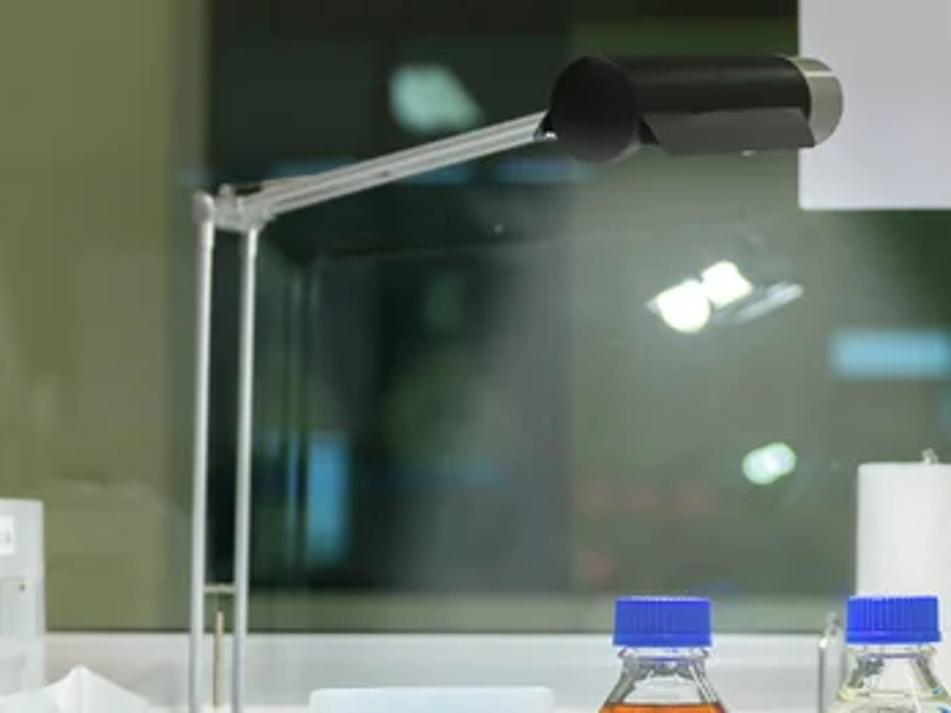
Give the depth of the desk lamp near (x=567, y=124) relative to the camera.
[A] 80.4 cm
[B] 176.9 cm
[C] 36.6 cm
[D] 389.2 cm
[B] 176.9 cm
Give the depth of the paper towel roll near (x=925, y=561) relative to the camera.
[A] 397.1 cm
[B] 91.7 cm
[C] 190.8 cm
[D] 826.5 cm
[C] 190.8 cm
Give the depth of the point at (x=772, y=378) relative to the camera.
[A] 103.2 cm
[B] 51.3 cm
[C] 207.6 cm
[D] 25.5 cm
[C] 207.6 cm
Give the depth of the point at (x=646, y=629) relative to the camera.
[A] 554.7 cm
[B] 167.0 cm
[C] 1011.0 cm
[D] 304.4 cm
[B] 167.0 cm
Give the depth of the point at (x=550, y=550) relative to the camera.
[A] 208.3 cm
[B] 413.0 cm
[A] 208.3 cm
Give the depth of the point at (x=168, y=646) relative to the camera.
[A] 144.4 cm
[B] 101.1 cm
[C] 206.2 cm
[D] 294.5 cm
[C] 206.2 cm
